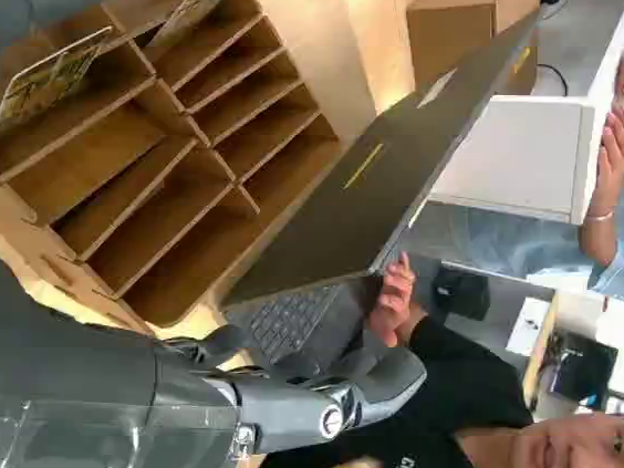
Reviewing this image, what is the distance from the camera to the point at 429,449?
0.717m

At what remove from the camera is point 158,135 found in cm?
29.1

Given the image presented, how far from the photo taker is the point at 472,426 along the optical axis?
2.435 ft

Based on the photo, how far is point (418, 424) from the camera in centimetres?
74.9

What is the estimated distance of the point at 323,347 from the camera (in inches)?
25.25

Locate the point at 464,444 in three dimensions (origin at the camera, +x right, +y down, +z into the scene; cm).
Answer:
(23.1, 32.0, 72.1)

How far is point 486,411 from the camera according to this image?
2.478ft

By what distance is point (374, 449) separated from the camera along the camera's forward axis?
73.1cm

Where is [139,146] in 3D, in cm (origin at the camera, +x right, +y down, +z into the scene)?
(-10.2, -5.2, 28.2)

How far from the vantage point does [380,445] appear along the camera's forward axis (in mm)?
733

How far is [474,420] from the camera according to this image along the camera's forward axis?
2.450ft
